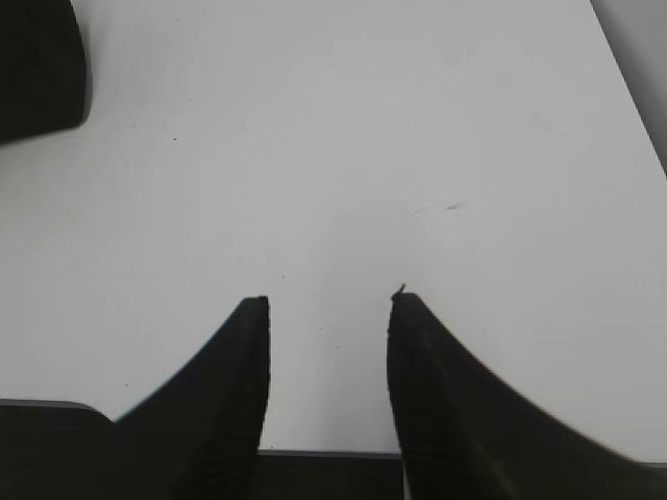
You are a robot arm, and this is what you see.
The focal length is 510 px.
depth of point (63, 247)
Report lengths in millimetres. Point (63, 247) sits about 392mm away.
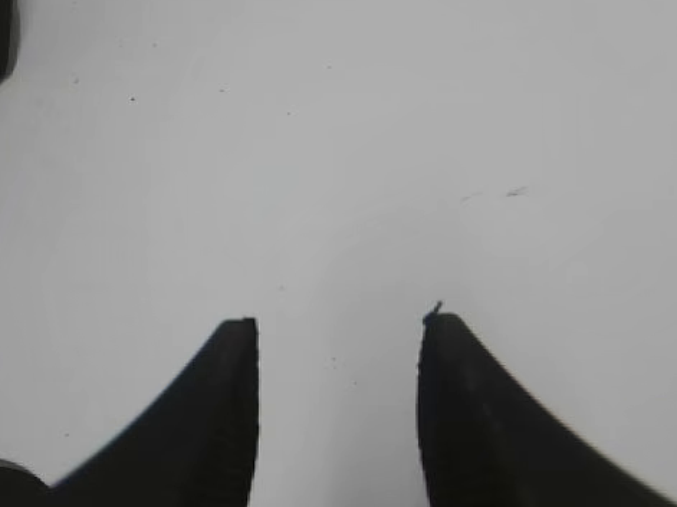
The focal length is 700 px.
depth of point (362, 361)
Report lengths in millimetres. Point (362, 361) sits about 359mm away.
